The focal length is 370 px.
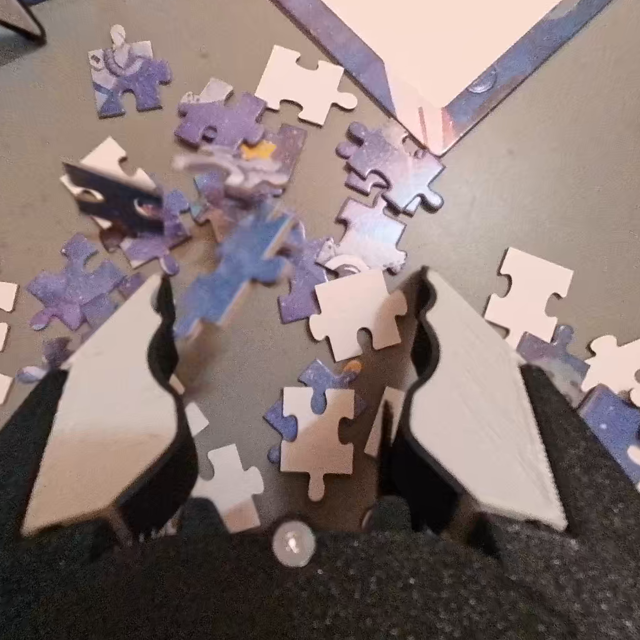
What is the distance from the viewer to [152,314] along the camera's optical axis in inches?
3.97

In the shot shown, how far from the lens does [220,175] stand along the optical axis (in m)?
0.149

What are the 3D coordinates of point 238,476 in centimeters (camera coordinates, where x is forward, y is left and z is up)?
(14.3, 3.3, -6.0)

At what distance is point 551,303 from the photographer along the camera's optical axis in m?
0.155

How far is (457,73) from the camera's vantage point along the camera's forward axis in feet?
0.517

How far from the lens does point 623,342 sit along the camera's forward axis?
0.156m

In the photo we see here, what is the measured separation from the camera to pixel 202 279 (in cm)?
14.7

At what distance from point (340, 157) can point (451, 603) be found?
0.486ft

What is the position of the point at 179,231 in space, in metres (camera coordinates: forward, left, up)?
(0.148, 0.059, 0.037)

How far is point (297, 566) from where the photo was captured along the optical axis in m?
0.052

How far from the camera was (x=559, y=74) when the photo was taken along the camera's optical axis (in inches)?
6.32

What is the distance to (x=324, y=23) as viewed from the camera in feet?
0.509

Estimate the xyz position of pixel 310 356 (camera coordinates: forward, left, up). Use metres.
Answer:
(0.148, 0.005, -0.014)

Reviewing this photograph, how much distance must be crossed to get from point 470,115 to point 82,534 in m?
0.185
